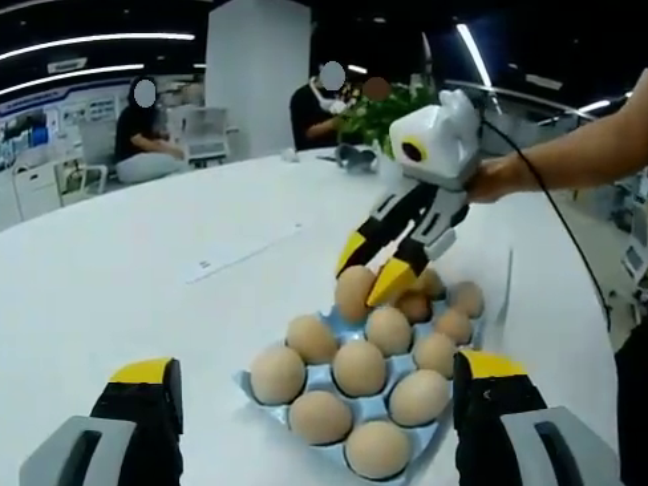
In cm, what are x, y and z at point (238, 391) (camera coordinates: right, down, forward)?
(-7.2, 12.9, 21.2)

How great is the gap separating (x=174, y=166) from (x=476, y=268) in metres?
1.921

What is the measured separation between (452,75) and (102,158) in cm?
490.7

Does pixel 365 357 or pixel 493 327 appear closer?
pixel 365 357

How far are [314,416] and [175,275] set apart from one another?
290mm

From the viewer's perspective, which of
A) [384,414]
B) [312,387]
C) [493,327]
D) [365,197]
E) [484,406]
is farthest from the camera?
[365,197]

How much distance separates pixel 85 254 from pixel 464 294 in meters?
0.578

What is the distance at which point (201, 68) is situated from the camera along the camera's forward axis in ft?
12.134

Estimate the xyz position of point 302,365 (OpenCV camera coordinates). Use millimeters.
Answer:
(-16, 92, 197)

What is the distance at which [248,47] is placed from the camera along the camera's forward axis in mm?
2639

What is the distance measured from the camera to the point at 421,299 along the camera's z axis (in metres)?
0.264

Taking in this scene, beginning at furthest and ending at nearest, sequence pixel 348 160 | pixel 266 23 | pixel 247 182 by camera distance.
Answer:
pixel 266 23, pixel 348 160, pixel 247 182

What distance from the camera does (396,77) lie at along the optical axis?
3.730 m

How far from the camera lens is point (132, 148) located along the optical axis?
1.594 meters

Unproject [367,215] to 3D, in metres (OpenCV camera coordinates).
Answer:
(0.092, -0.057, 0.593)

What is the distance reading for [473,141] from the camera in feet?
0.692

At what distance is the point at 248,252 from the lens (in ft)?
1.390

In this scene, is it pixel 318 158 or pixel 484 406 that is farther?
pixel 318 158

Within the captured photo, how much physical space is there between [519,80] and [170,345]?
5351 millimetres

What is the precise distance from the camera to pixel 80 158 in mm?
1387

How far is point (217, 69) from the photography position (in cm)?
304.4

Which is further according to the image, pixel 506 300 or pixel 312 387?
pixel 506 300

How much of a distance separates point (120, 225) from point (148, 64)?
194.30 inches
